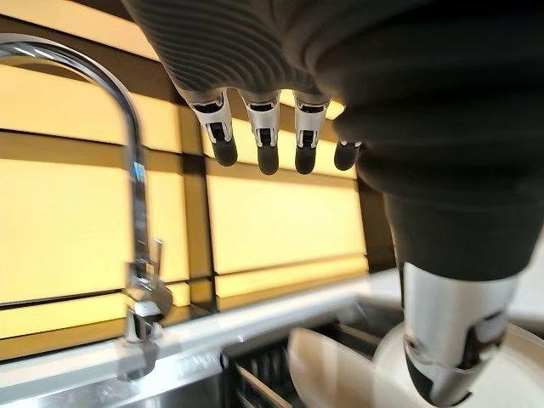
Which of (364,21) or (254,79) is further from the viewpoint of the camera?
(254,79)

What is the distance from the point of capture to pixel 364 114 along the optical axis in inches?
2.38

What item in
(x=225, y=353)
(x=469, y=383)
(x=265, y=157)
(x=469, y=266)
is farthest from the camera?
(x=225, y=353)

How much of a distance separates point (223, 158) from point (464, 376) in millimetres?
168

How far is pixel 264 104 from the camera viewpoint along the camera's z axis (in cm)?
13.6

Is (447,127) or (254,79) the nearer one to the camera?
(447,127)

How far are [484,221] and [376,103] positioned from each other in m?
0.037

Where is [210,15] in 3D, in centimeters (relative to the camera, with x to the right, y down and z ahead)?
(-1.6, -4.7, 6.2)

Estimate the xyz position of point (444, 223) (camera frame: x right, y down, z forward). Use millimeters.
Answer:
(41, 1, 67)

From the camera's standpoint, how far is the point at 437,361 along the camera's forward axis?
0.328 ft

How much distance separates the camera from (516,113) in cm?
4.6

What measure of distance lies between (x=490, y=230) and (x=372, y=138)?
35mm

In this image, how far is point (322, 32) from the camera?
0.174ft

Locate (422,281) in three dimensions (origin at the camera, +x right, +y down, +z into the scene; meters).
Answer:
(0.046, 0.020, 0.084)

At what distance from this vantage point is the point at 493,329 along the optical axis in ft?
0.277

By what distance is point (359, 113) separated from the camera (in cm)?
6.2

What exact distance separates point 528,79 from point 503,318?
73mm

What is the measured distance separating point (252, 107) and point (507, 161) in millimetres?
118

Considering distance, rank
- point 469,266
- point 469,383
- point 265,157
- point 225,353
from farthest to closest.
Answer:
point 225,353 > point 265,157 > point 469,383 > point 469,266

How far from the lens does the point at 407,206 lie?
69mm

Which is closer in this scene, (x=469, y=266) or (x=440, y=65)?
(x=440, y=65)

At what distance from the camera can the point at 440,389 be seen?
108mm
